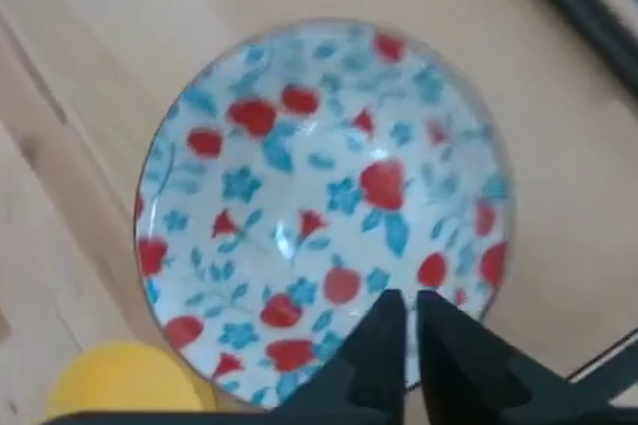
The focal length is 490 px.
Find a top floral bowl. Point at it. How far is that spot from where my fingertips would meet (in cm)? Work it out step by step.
Where the fingertips would meet: at (410, 307), depth ~ 10.9 cm
Top floral bowl: at (305, 119), depth ~ 17.3 cm
Forward = object depth - fingertip depth = 17.3 - 10.9 = 6.4 cm
Right of the fingertips ~ -3.1 cm
Down from the fingertips ~ -5.5 cm
Distance = sqrt(forward**2 + right**2 + down**2) = sqrt(6.4**2 + (-3.1)**2 + (-5.5)**2) = 9.0 cm
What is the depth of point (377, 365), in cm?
7.0
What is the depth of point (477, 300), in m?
0.140
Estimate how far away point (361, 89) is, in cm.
16.4
